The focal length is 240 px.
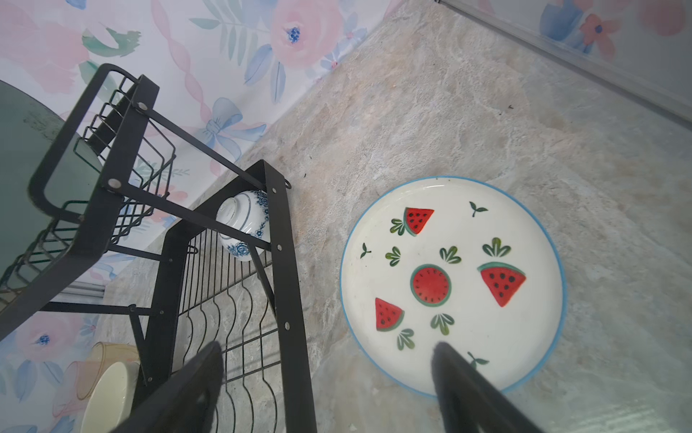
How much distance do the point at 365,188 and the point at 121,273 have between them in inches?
31.84

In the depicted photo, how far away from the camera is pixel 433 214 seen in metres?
0.276

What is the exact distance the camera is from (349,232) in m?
0.340

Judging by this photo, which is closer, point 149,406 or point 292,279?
point 149,406

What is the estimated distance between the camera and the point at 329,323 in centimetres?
30.8

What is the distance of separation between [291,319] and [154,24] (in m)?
0.498

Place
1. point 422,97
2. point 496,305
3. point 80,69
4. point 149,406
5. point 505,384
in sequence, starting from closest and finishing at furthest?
point 149,406 → point 505,384 → point 496,305 → point 422,97 → point 80,69

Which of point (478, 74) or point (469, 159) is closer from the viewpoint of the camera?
point (469, 159)

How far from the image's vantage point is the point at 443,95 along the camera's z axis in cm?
33.6

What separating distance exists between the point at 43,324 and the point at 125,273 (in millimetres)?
239

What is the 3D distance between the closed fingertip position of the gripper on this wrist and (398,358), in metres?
0.186

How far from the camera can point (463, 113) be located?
30.9cm

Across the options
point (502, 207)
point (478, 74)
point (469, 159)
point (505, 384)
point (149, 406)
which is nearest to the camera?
point (149, 406)

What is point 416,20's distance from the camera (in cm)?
41.9

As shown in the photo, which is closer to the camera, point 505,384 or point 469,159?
point 505,384

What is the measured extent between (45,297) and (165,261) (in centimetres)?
30.1

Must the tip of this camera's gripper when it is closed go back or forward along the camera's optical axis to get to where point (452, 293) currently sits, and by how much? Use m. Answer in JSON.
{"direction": "forward", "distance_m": 0.145}

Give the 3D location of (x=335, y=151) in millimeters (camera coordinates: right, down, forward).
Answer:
(13, -105, 415)

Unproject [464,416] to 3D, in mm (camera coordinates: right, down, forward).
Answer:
(43, 59, 76)

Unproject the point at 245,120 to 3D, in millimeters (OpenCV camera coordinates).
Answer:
(-189, -209, 564)

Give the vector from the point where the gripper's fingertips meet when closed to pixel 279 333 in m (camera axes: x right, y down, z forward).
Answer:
(-0.051, 0.068, 0.171)

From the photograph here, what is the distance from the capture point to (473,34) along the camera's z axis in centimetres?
34.4

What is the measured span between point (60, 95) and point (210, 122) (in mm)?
244

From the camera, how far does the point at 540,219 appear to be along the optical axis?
9.03 inches

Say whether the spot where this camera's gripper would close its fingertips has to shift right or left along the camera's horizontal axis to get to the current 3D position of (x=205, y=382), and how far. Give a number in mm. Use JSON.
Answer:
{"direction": "left", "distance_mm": 39}

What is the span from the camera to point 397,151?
345 mm

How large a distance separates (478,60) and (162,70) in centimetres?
53.0
